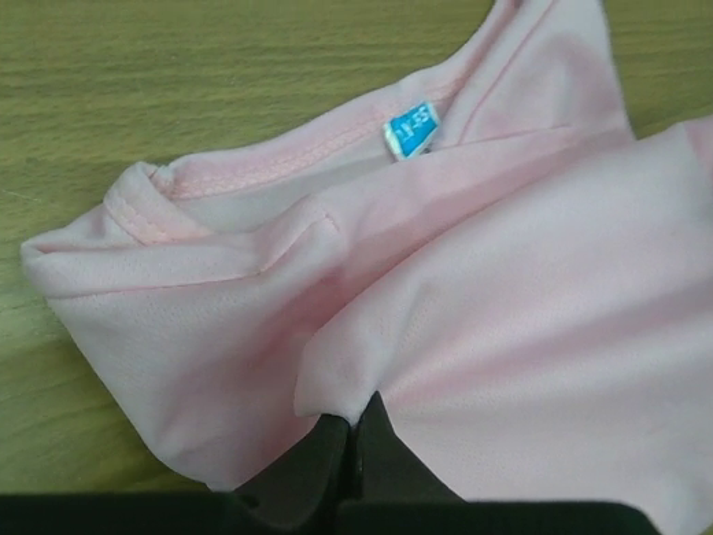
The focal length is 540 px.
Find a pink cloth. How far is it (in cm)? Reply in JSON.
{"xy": [571, 328], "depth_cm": 17.8}
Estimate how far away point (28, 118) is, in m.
0.142
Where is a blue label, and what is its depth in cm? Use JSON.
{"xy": [409, 133], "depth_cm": 19.0}
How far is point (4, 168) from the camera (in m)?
0.139
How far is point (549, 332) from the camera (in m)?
0.175
